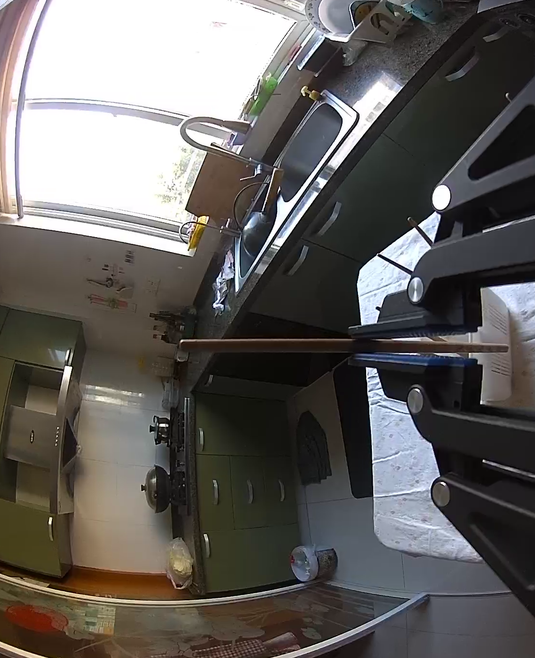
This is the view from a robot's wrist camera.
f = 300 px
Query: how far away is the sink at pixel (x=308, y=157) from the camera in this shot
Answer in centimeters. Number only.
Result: 101
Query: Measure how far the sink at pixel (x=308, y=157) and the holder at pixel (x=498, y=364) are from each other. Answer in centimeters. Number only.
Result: 103
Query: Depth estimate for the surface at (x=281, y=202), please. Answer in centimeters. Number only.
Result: 94
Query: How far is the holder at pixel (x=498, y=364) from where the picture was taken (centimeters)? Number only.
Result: 26
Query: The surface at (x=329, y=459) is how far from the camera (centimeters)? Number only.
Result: 164
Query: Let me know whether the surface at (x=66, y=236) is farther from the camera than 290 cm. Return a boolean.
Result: false
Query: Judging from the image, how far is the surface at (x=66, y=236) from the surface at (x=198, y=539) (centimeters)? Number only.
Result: 185
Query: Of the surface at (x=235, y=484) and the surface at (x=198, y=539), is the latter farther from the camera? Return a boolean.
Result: false
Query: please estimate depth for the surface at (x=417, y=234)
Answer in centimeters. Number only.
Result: 50
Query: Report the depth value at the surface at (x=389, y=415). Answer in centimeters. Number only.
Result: 48
